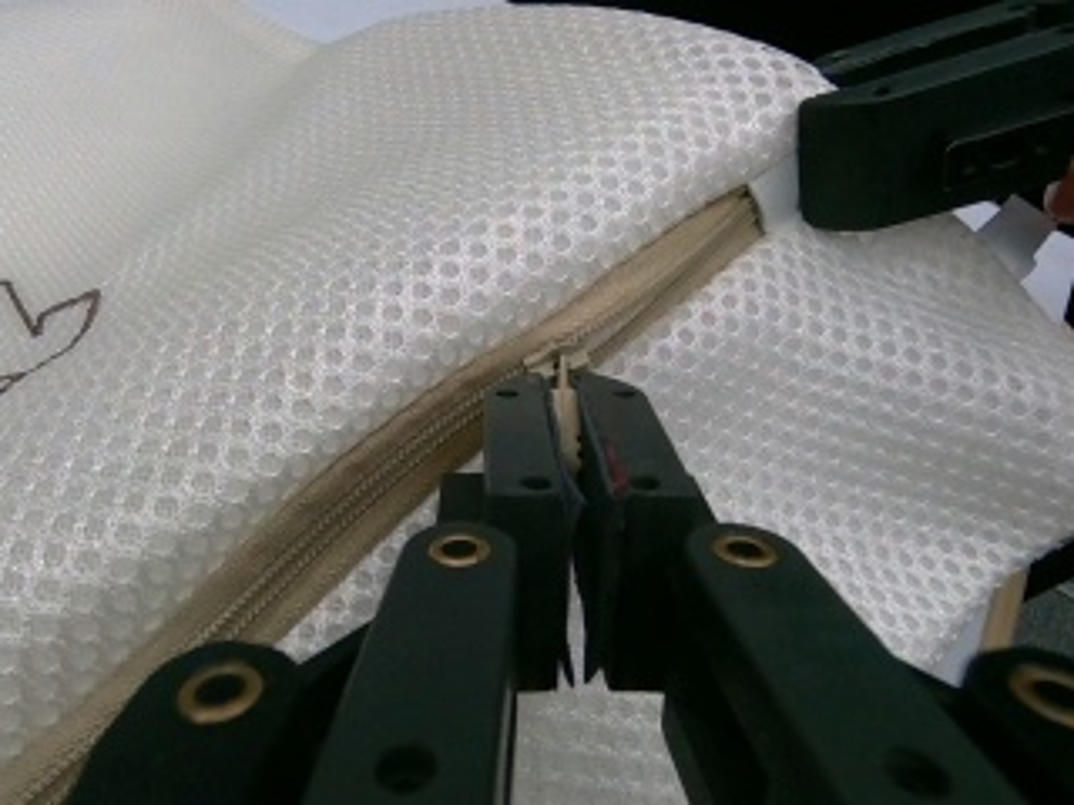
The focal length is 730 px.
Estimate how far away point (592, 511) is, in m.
0.084
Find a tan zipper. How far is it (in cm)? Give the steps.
Position in the image: (307, 545)
Edge pixels: (334, 465), (388, 529)
Apparent size = sqrt((388 - 334)^2 + (529 - 465)^2) = 84 px
True size: about 1.4 cm
Distance from the camera = focal length * true size / apparent size = 730 * 1.4 / 84 = 12.2 cm
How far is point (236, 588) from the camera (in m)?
0.119
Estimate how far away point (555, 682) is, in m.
0.078
